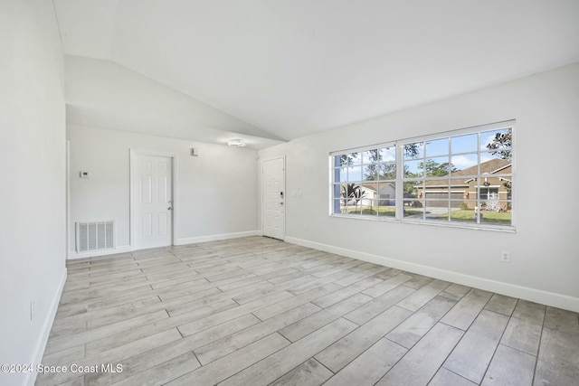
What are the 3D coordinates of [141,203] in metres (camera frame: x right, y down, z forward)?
(-3.10, 0.23, 5.09)

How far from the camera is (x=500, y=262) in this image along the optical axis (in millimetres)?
2881

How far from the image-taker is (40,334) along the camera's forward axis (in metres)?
1.79

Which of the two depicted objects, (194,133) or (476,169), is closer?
(476,169)

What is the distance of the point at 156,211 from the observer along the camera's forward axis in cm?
528

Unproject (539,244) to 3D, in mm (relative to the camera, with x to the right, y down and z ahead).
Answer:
(2731, 563, 2654)

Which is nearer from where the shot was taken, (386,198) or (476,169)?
(476,169)

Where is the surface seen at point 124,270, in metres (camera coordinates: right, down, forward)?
(-2.52, 1.19, 3.72)

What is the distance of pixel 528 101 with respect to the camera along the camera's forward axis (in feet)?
8.89

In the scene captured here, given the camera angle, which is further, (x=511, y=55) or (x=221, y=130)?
(x=221, y=130)

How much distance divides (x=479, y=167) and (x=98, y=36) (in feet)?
17.5

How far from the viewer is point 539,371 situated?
168 cm

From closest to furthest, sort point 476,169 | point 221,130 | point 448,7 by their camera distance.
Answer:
point 448,7 → point 476,169 → point 221,130

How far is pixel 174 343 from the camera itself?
194cm

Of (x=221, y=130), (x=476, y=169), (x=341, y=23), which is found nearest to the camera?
(x=341, y=23)

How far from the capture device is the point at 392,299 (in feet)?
8.94

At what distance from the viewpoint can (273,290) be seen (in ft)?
9.72

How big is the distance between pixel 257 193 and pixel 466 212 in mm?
4805

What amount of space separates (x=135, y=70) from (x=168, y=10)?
5.78 feet

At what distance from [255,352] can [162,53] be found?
3.91 meters

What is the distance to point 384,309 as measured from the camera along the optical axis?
2496mm

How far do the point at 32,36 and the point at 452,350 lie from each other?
3.83 m

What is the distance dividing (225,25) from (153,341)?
3.25 m
